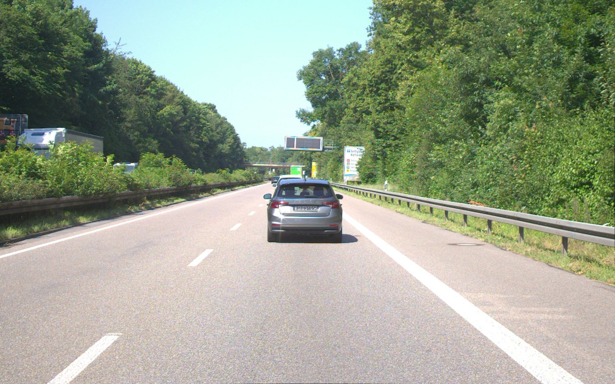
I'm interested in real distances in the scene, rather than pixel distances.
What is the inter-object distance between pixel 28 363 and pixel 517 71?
97.4 ft

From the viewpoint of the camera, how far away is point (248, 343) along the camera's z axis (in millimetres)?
10038

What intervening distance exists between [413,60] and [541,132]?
1876 inches

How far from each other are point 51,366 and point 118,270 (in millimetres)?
8499

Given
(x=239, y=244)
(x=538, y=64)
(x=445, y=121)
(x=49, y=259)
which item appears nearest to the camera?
(x=49, y=259)

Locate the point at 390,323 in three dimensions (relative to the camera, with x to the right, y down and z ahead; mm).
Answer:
(867, 1379, 11218)

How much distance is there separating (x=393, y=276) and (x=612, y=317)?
5.06 m

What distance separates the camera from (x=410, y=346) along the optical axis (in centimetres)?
985

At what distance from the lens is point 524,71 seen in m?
36.4

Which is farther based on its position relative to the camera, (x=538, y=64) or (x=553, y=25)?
(x=553, y=25)

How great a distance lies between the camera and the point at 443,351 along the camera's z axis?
9513 millimetres

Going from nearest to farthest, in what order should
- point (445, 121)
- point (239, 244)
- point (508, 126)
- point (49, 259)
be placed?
point (49, 259) → point (239, 244) → point (508, 126) → point (445, 121)

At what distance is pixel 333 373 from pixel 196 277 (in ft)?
25.9

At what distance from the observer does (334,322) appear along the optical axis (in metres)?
11.4

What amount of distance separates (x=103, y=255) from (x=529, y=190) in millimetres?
17330

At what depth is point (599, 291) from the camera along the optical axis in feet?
47.7

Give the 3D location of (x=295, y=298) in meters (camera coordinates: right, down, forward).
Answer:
(-0.13, 1.34, 13.46)

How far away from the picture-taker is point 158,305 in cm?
1268

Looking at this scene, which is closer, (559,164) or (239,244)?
(239,244)

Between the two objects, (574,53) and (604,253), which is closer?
(604,253)

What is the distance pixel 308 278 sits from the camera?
16017 millimetres

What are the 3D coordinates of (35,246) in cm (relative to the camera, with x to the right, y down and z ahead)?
(-545, 117, 2217)

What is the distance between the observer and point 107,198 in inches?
1522
